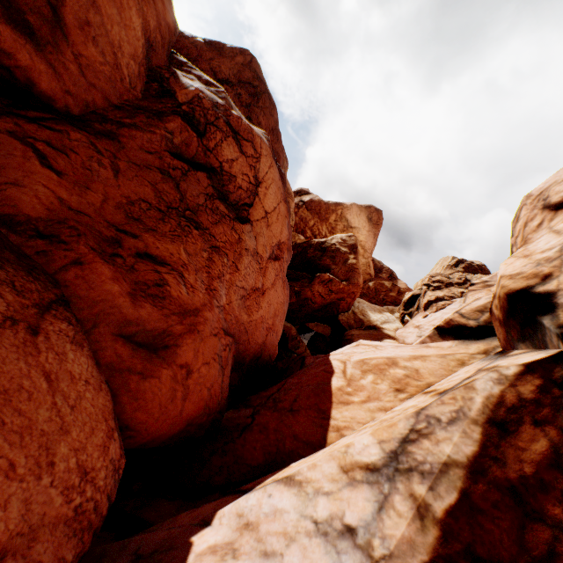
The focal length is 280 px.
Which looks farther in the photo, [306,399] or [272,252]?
[272,252]

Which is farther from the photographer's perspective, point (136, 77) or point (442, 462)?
point (136, 77)

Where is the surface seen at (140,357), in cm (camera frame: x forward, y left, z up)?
(641, 321, -173)

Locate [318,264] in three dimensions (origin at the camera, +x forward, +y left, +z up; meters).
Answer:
(34.78, -4.62, 2.12)

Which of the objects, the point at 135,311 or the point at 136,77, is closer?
the point at 135,311

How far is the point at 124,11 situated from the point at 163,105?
121 inches

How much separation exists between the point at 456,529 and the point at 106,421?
19.9 feet

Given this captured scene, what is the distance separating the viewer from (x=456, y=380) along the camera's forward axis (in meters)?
6.37

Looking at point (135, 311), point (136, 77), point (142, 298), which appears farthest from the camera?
point (136, 77)

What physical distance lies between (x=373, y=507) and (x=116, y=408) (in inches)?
210

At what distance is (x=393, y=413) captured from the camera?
664 centimetres

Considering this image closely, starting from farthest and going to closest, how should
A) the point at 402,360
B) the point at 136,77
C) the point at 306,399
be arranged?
the point at 136,77 → the point at 402,360 → the point at 306,399

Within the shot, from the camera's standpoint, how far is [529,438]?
439 centimetres

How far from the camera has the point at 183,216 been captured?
9891 millimetres

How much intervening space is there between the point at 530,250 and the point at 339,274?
2573cm

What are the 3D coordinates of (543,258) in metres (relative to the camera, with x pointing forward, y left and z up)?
(6.48, -6.02, 0.54)

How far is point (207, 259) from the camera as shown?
32.7 feet

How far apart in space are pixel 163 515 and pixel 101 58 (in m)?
14.3

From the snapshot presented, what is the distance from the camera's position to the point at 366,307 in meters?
38.6

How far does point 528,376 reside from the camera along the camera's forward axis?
4.88 meters

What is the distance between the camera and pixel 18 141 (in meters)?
6.95

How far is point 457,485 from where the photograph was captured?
417 cm

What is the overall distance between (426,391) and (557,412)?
117 inches
